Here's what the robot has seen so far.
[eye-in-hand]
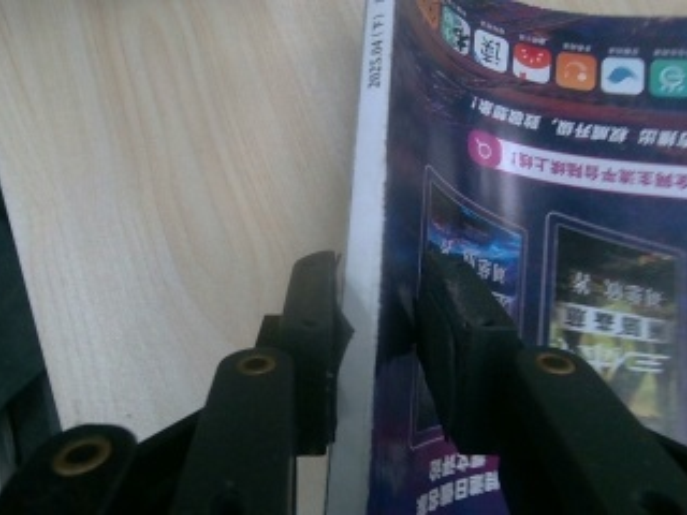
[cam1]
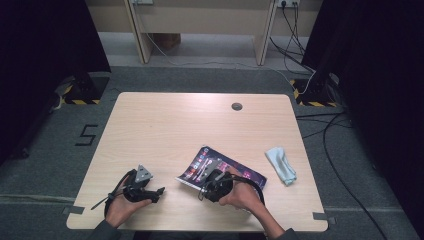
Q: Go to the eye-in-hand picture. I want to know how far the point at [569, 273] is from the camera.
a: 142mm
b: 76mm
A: a
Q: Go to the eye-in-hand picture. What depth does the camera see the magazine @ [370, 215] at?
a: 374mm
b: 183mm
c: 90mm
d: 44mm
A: c
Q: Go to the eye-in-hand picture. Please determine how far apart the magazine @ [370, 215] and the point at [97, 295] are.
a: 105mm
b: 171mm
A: a
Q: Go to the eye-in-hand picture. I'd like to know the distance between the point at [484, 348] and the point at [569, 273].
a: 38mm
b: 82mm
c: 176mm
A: b
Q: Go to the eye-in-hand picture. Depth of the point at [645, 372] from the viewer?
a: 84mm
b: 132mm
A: b
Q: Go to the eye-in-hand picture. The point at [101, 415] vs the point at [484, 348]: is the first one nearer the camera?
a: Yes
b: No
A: b
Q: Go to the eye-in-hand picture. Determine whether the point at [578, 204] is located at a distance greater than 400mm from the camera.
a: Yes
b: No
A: b
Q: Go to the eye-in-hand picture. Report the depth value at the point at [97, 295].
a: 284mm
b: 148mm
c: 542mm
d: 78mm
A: b
